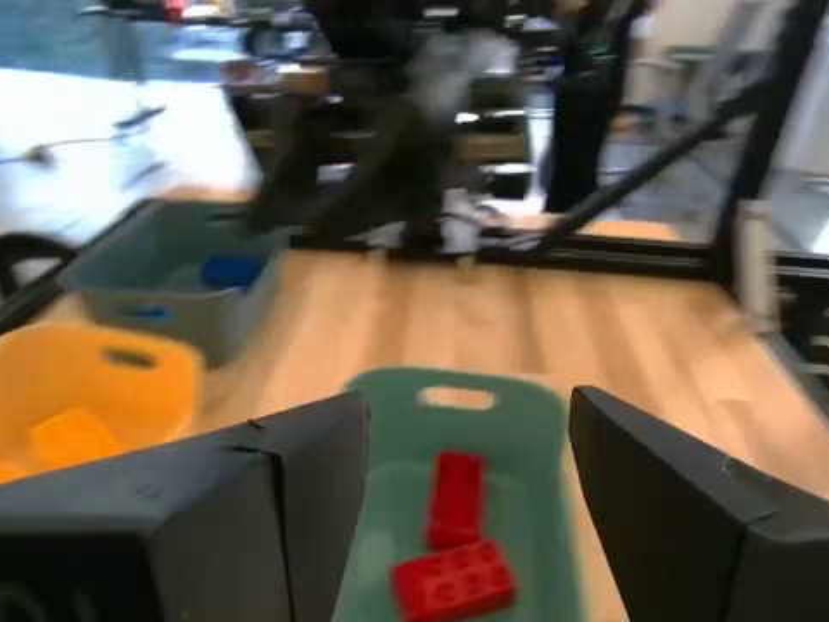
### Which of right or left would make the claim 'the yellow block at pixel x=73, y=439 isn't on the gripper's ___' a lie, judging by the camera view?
Left.

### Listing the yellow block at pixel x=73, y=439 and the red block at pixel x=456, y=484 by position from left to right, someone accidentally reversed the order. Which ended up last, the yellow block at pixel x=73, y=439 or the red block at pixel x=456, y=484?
The yellow block.

